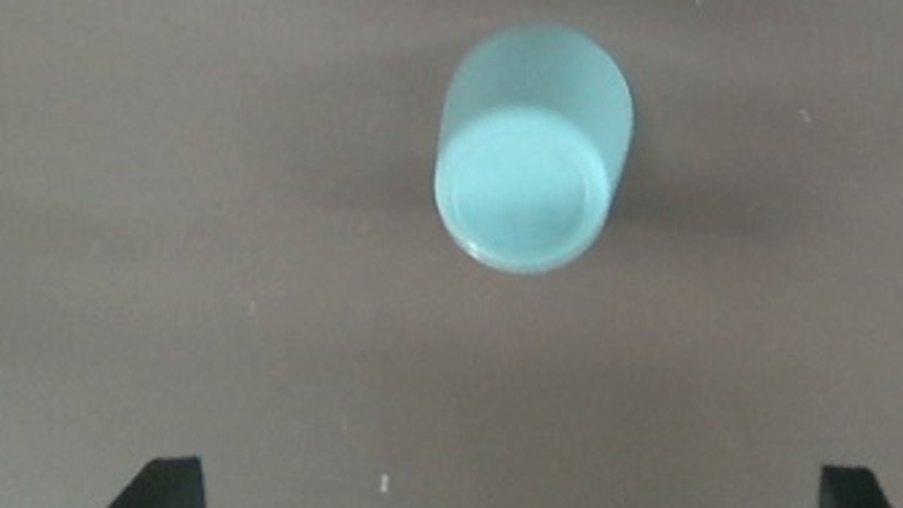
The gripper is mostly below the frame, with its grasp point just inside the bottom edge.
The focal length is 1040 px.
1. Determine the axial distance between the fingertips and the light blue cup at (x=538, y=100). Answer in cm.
roughly 17.9 centimetres
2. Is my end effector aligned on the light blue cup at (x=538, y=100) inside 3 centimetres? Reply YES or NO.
NO
